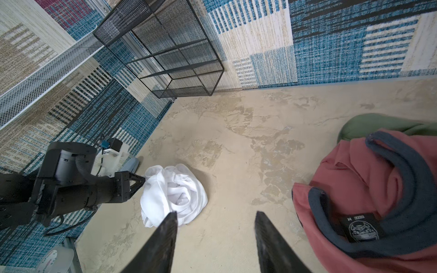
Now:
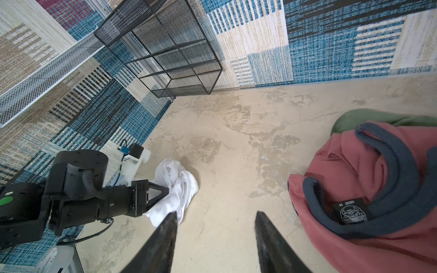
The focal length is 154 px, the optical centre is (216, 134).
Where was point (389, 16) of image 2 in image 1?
[402, 15]
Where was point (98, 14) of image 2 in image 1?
[98, 13]
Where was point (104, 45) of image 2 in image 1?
[103, 45]
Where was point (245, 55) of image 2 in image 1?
[247, 55]
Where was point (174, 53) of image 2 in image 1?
[175, 53]
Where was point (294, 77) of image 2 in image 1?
[298, 79]
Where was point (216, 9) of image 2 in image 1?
[218, 8]
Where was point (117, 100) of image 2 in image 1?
[117, 101]
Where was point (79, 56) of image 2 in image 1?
[79, 56]
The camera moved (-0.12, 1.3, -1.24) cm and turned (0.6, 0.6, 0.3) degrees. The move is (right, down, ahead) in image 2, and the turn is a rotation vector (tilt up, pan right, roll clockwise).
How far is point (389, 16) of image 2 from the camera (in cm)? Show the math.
Same point in image 1: (402, 15)
Lens distortion: small, but non-square pixels can throw off triangulation
Estimated depth ≈ 30.3 cm
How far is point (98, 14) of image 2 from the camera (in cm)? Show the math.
Same point in image 1: (98, 13)
Lens distortion: small, but non-square pixels can throw off triangulation
Estimated depth ≈ 61.2 cm
